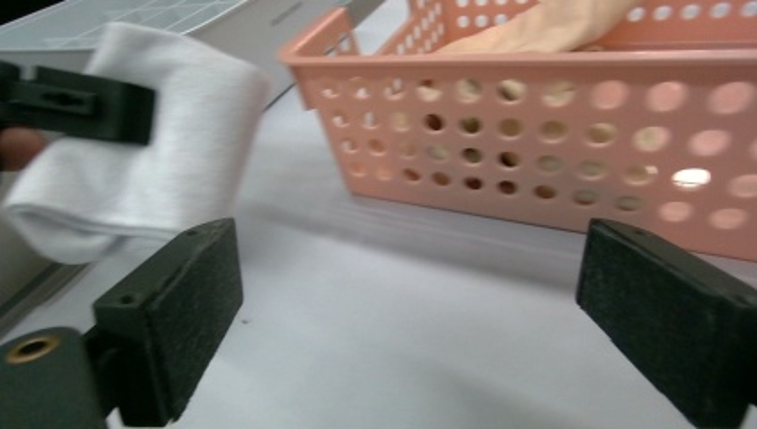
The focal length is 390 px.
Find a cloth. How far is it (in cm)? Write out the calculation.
Position in the image: (104, 197)
Opposite edges: (84, 261), (210, 49)
Size in the image = sqrt((210 - 84)**2 + (261 - 49)**2) = 247 px
True size ~ 9.9 cm
Depth = focal length * true size / size in the image = 390 * 9.9 / 247 = 15.6 cm
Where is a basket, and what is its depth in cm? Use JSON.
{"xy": [552, 140], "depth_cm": 14.2}
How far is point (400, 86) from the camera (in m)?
0.15
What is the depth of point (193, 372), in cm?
7.5
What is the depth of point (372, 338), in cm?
15.6
